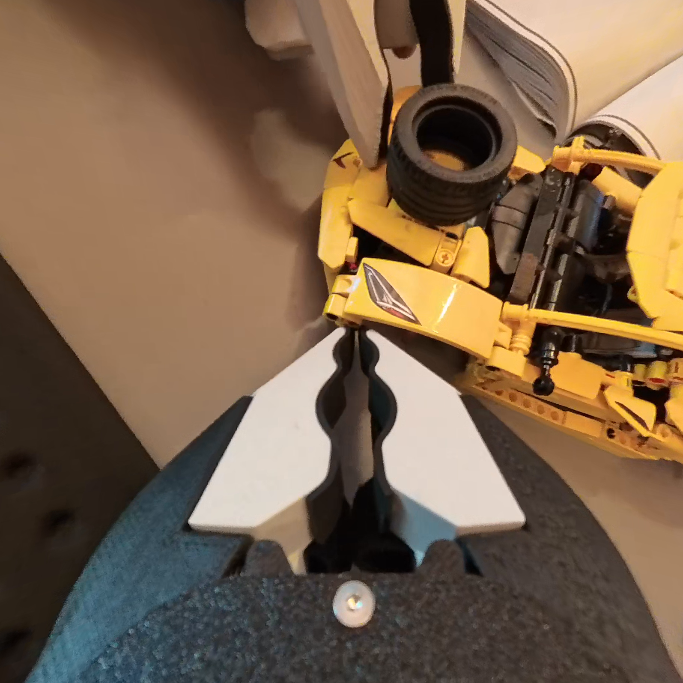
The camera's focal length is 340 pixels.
I need to know if the tyre @ x=450, y=155 is closer than 0.061 meters to the camera.
1) Yes 2) No
Answer: 2) No
Point x=404, y=341 or the booklet @ x=616, y=43: which one is nearer the camera?
1) point x=404, y=341 2) the booklet @ x=616, y=43
Answer: 1) point x=404, y=341
Give me the difference in range between point x=497, y=132 and point x=61, y=642, the first being farther.
1) 0.017 meters 2) 0.035 meters 3) 0.073 meters
Answer: 3) 0.073 meters
